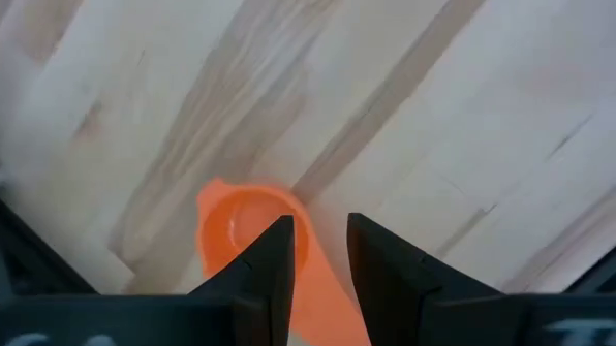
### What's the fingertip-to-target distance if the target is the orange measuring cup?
~114 millimetres

